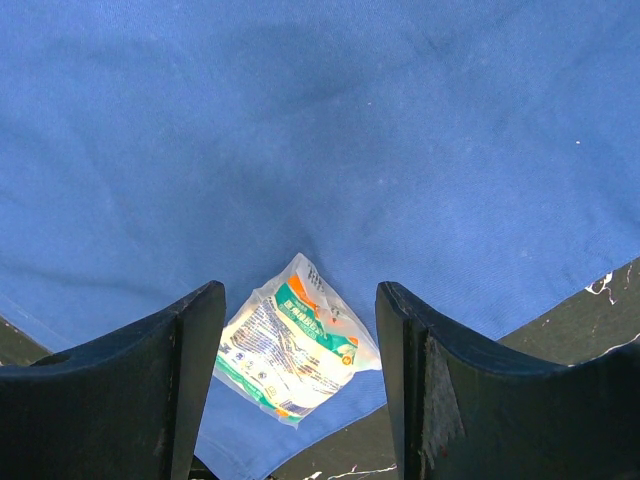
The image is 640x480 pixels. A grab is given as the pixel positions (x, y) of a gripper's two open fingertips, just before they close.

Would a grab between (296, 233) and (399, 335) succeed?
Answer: No

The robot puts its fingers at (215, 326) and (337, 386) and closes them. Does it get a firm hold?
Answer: Yes

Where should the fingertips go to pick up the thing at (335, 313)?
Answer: [[260, 274], [378, 355]]

